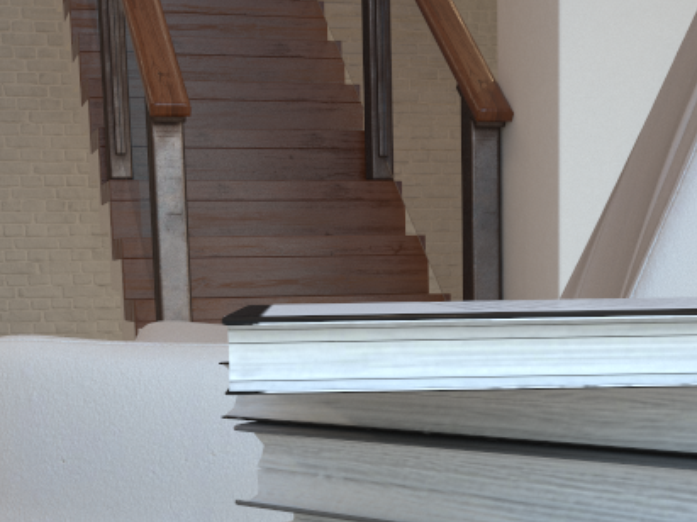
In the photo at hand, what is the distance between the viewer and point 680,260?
155cm

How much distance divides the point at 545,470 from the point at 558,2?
3.67 m

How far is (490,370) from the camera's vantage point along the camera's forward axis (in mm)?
309

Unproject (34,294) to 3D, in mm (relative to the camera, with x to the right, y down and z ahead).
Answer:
(-1921, 219, 9318)

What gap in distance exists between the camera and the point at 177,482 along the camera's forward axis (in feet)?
4.50

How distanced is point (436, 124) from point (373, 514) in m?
4.34

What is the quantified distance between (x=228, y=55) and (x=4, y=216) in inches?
151

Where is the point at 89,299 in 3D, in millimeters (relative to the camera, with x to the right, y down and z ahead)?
(-1606, 250, 9399)

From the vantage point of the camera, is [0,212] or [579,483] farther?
[0,212]

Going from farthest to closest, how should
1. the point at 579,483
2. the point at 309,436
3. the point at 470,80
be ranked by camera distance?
1. the point at 470,80
2. the point at 309,436
3. the point at 579,483

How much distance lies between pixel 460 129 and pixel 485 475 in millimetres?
4145

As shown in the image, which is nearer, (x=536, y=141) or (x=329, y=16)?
(x=536, y=141)

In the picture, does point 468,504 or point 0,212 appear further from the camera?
point 0,212

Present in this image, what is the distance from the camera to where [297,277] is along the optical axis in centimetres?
488

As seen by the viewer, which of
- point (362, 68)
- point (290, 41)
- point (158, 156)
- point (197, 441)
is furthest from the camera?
point (290, 41)

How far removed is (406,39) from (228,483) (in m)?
3.75

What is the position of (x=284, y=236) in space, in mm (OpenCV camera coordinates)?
(-205, -70, 4866)

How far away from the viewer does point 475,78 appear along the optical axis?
4344 mm

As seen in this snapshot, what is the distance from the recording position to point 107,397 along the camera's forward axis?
1.38 meters

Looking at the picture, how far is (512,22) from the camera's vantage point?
167 inches

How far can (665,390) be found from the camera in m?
0.35

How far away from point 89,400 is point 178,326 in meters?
0.94

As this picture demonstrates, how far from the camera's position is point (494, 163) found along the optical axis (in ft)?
14.2
